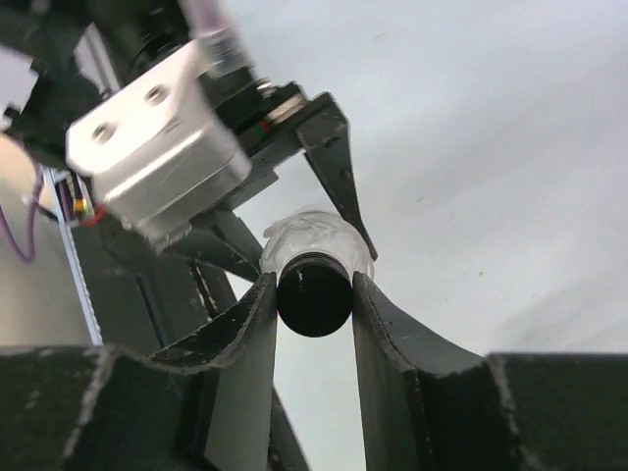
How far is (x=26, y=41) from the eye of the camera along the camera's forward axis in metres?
0.193

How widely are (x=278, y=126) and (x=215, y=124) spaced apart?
0.057 meters

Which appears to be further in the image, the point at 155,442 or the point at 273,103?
the point at 273,103

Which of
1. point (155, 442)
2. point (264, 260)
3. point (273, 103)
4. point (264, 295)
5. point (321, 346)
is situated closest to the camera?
point (155, 442)

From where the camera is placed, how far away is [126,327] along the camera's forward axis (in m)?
0.417

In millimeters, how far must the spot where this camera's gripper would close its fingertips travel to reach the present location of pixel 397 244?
285

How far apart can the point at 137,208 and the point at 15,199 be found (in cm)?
49.1

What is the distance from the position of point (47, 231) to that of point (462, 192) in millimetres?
496

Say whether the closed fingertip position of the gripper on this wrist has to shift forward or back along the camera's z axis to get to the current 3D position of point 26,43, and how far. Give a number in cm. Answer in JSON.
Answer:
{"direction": "forward", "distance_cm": 4.5}

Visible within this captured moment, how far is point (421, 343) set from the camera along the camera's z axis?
8.1cm

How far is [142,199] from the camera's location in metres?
0.114

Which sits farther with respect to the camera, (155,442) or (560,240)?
(560,240)

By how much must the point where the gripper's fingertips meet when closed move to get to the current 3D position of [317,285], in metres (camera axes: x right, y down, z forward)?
(0.001, -0.001, -0.022)

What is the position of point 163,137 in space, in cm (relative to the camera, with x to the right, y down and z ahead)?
(-4.3, -2.8, 10.6)

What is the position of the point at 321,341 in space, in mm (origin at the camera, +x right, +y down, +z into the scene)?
(1, 23, 83)

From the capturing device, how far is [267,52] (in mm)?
512

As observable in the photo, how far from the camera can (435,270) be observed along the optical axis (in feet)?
1.343

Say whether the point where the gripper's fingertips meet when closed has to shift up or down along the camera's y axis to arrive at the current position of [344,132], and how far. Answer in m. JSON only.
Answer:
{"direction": "up", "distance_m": 0.064}

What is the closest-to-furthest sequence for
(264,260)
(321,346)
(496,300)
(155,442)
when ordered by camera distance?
(155,442)
(321,346)
(264,260)
(496,300)

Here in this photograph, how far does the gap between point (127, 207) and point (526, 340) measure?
0.393 m

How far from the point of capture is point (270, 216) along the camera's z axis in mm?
444

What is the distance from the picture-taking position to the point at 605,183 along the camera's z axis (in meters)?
0.420

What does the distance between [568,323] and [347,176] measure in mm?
320

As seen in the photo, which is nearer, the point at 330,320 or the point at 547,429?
the point at 547,429

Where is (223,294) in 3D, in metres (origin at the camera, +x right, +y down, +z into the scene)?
(-0.106, 0.063, 0.426)

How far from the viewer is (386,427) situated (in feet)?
0.099

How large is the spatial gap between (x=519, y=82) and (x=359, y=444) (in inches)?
21.02
